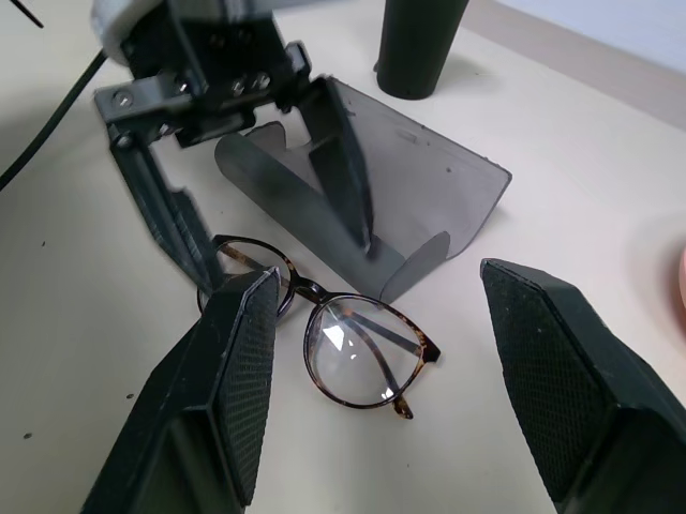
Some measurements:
Distance, point column 373, row 331 to point column 160, row 32 in cm?
=> Approximately 14.9 cm.
the depth at point column 168, row 217 in cm?
=> Approximately 14.7 cm.
What depth does the camera see point column 373, row 331 at in cm?
=> Approximately 20.0 cm.
